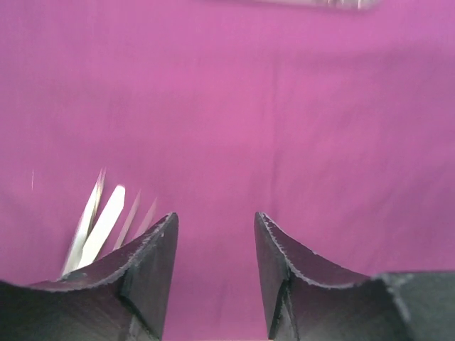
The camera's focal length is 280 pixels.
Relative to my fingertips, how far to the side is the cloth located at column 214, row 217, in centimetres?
0.9 centimetres to the left
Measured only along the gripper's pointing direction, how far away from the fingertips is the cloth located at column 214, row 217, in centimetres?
Around 6.8 centimetres
